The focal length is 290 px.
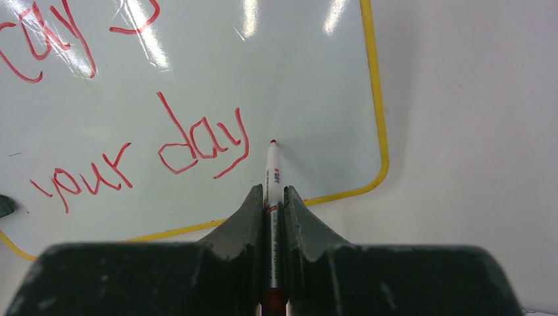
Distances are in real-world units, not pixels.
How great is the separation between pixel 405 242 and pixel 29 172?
12.26 inches

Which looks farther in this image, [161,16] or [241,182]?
[241,182]

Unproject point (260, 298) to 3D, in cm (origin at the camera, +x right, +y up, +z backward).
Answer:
(-0.5, -4.3, -8.8)

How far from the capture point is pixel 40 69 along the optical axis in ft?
0.62

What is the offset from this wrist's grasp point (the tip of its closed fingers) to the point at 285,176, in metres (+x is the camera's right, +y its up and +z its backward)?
(0.008, 0.003, -0.072)

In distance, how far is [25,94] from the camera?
19.7 cm

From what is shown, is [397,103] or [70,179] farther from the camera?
[397,103]

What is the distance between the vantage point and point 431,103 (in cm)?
28.0

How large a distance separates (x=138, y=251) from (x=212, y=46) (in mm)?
168

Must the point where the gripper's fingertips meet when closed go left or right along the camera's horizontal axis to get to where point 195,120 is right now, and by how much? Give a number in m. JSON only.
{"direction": "left", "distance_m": 0.057}

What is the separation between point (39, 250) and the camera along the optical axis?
0.873ft

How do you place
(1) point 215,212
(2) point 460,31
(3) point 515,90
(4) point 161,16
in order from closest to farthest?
(4) point 161,16 < (1) point 215,212 < (3) point 515,90 < (2) point 460,31

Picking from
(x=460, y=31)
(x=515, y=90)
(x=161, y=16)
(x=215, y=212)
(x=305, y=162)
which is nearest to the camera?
(x=161, y=16)

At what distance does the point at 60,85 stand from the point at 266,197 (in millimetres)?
171

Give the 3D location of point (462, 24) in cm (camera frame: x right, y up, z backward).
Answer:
(20.3, 14.9, -31.0)

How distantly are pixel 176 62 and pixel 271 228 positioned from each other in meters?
0.13

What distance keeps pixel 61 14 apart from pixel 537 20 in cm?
42.2

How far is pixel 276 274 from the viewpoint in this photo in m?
0.09

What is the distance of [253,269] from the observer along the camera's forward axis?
0.08m

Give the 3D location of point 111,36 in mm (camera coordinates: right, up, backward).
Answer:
(-105, 77, -178)

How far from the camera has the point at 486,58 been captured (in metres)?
0.29

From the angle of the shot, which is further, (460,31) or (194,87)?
(460,31)

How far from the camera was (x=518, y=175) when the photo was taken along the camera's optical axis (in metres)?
0.24

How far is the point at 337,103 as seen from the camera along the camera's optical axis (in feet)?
0.63

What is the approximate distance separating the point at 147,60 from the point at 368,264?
19.4 centimetres

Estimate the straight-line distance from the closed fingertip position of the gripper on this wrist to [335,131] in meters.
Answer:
0.08

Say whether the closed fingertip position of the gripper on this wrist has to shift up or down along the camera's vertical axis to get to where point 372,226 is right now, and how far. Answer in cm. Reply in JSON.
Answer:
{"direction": "down", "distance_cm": 4.1}
